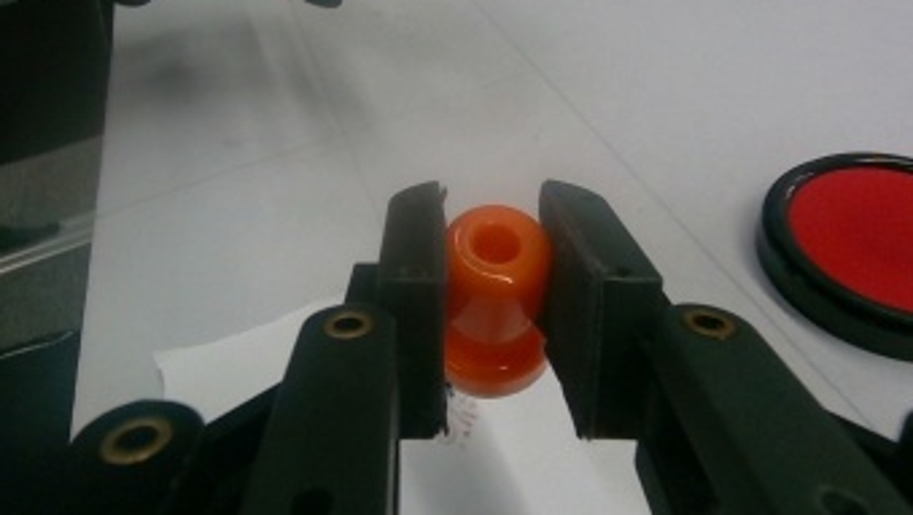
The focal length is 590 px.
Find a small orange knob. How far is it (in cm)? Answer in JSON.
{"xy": [499, 246], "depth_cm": 9.6}
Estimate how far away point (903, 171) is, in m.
0.181
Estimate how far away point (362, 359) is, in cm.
6.3
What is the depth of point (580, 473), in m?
0.145
